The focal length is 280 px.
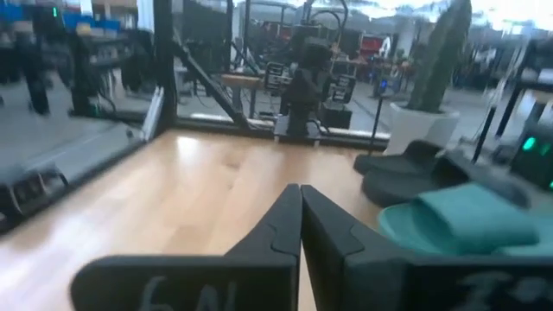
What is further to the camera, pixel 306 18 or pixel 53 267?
pixel 306 18

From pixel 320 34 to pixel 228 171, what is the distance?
34.5 cm

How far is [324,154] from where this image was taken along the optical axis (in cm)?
68.6

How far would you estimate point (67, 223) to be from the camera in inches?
14.47

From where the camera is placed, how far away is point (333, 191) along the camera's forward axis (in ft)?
1.699

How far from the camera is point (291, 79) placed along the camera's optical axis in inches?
22.76

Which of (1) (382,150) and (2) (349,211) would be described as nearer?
(2) (349,211)

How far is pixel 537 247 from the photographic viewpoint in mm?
249

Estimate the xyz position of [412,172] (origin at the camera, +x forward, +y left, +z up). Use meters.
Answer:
(0.449, -0.217, -0.026)

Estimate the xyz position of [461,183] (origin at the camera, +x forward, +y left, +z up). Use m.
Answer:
(0.422, -0.279, -0.042)

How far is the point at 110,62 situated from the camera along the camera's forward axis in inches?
31.66

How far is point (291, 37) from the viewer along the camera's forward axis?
577 millimetres

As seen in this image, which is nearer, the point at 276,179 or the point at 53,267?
the point at 53,267

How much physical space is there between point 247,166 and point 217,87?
279 mm

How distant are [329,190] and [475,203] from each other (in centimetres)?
24.7

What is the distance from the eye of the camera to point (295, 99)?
73.0cm

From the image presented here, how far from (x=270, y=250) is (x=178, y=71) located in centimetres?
76.1

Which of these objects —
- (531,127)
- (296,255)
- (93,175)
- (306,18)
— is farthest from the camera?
(531,127)

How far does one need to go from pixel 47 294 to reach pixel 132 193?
0.627 feet

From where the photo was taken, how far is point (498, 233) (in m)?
0.267

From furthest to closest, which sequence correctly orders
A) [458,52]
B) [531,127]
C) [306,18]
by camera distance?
[531,127], [306,18], [458,52]

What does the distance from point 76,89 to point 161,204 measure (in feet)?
1.737

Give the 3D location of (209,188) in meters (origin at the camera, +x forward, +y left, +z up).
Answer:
(0.484, 0.114, -0.056)
